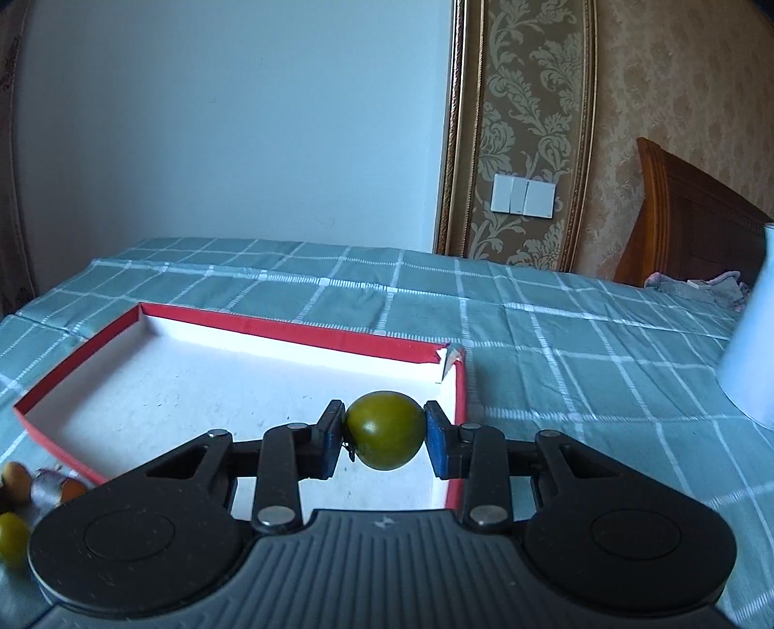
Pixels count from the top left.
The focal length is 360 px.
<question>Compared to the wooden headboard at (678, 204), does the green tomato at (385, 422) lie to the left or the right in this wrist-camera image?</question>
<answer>left</answer>
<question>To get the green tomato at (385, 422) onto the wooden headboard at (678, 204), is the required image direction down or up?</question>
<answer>up</answer>
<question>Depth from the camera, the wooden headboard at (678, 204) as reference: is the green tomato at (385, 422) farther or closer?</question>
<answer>closer</answer>
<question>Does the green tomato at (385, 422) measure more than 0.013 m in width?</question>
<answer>yes</answer>
